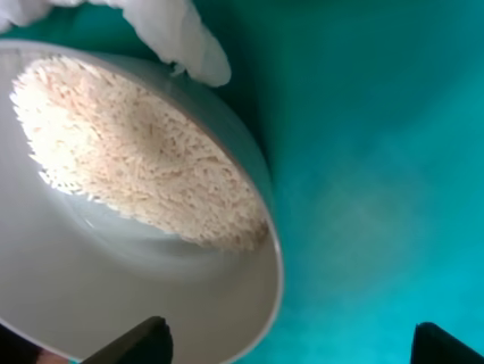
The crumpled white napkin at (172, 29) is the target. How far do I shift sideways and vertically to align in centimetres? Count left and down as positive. [2.9, -7.1]
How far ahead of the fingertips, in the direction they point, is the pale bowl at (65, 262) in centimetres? 5.3
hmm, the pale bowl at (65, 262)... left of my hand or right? left
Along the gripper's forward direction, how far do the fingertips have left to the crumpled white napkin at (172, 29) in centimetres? 3.1
